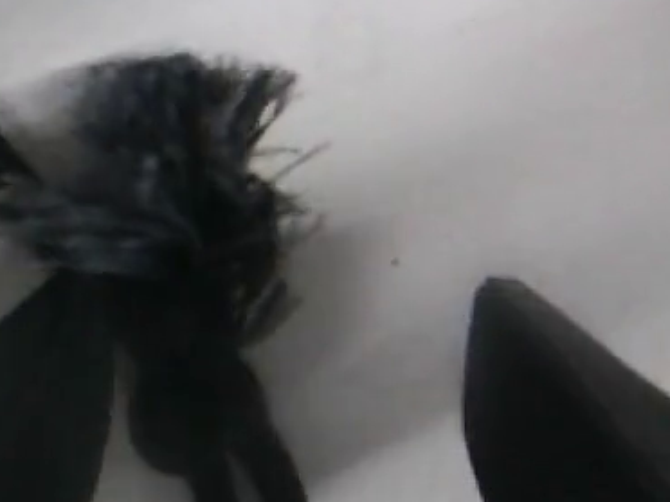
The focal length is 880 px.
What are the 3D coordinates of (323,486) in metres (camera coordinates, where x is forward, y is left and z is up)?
(0.167, 0.002, -0.042)

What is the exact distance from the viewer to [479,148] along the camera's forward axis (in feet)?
0.53

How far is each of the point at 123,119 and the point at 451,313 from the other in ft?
0.23

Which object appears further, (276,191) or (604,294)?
(604,294)

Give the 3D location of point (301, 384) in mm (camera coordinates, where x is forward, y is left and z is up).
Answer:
(160, 6, -23)

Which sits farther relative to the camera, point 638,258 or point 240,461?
point 638,258

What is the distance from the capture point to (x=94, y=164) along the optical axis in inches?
5.22

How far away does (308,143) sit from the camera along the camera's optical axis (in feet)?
0.48

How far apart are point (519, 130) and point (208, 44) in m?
0.06

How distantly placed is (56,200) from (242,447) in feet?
0.17

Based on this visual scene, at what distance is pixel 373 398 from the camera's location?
166 millimetres

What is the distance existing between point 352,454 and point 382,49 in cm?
7.3

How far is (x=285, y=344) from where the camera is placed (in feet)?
0.51

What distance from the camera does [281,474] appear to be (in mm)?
159

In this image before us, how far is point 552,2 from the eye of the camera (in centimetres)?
15.8

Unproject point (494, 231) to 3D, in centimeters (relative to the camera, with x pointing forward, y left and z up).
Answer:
(16.6, -2.9, 0.4)

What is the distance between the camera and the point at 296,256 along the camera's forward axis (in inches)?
6.00

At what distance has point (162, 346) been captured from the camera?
14.2 cm

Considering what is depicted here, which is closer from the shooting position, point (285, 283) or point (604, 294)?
point (285, 283)

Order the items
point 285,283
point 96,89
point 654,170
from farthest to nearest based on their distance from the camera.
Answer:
point 654,170, point 285,283, point 96,89

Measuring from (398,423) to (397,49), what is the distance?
2.71 inches

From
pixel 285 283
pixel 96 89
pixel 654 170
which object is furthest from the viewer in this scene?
pixel 654 170
